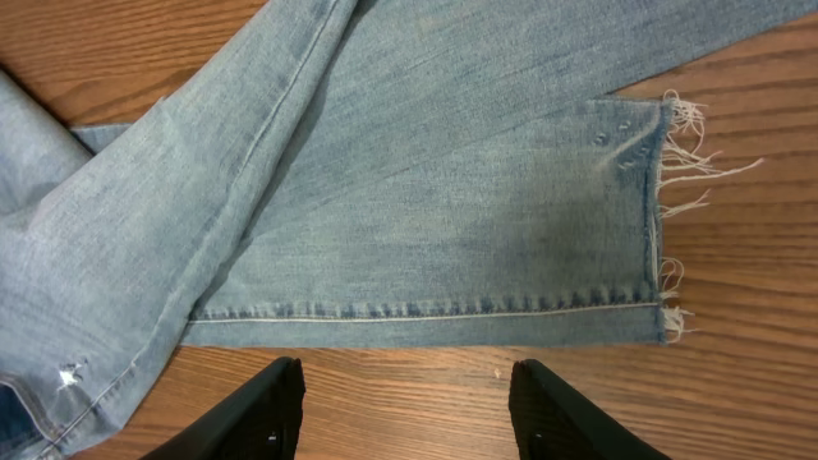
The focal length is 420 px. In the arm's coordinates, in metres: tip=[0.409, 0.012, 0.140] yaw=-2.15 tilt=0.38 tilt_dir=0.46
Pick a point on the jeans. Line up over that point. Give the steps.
Jeans: pixel (381, 187)
Spot straight below the gripper: (492, 231)
Error right in the image: about -0.066 m
Error up in the image: about 0.021 m
Image right, in the arm's axes = (cos(yaw), sin(yaw)) = (cos(-2.15), sin(-2.15)) = (-0.547, -0.837)
Image up, in the arm's axes = (-sin(yaw), cos(yaw)) = (0.837, -0.547)
Move = error right * image right + error up * image up = -0.066 * (-0.547, -0.837) + 0.021 * (0.837, -0.547) = (0.054, 0.044) m
New position = tip + move = (0.409, 0.012) + (0.054, 0.044) = (0.463, 0.056) m
Distance to move = sqrt(0.054^2 + 0.044^2) = 0.070 m
Lined up to begin with (within 0.02 m)? 0.070 >= 0.02, so no
